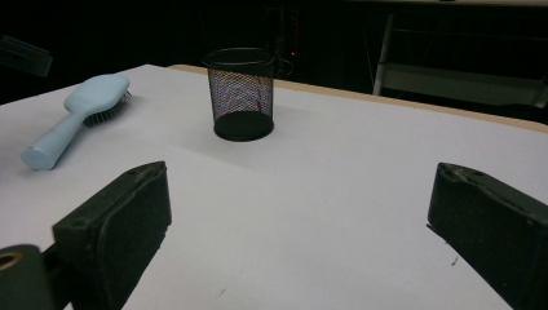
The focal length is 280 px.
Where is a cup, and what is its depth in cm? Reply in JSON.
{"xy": [241, 67], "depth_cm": 30.6}
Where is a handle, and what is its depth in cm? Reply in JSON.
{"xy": [40, 155], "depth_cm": 29.7}
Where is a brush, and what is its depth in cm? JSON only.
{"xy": [96, 101], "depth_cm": 39.0}
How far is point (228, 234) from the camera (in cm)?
22.9
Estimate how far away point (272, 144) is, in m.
0.35
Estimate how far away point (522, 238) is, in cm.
6.2
